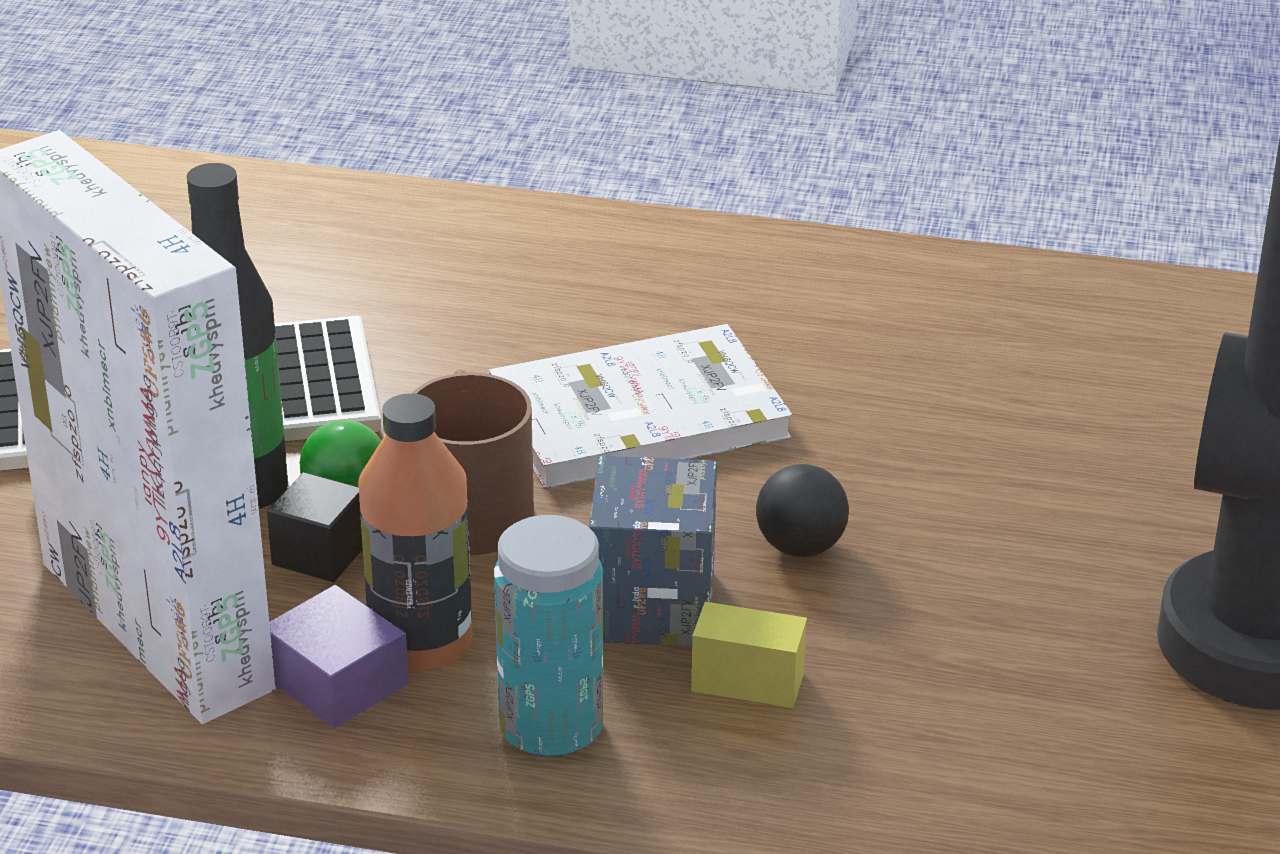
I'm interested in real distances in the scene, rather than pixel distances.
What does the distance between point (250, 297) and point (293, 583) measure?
17.9cm

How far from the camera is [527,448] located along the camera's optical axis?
1.644 m

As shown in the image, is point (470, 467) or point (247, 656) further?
point (470, 467)

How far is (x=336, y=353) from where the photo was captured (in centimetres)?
181.8

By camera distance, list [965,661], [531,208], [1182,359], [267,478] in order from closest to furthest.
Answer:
[965,661] < [267,478] < [1182,359] < [531,208]

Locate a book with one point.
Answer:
[647, 403]

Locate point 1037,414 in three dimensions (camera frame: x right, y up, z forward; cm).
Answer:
(27.0, 0.9, 179.2)

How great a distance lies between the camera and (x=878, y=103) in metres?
4.066

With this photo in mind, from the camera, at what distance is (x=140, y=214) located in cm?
142.8

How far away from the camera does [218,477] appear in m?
1.445

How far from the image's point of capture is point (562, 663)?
1.460 m

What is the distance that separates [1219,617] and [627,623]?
350 mm

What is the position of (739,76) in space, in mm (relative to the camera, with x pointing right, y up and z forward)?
(155, 545, 4097)

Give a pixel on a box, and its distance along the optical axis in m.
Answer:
(136, 421), 1.438 m

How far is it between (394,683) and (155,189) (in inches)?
25.07

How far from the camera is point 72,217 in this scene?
142.5 centimetres

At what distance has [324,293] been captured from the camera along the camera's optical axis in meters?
1.914

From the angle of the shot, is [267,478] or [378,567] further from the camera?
[267,478]

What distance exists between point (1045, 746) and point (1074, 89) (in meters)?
2.725
